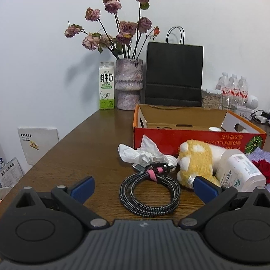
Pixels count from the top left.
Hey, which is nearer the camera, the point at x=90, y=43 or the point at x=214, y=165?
the point at x=214, y=165
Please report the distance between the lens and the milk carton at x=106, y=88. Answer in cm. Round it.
71 cm
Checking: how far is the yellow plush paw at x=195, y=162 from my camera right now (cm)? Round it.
22 cm
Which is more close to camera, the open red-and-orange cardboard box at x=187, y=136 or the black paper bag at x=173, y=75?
the open red-and-orange cardboard box
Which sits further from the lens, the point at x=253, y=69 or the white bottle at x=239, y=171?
the point at x=253, y=69
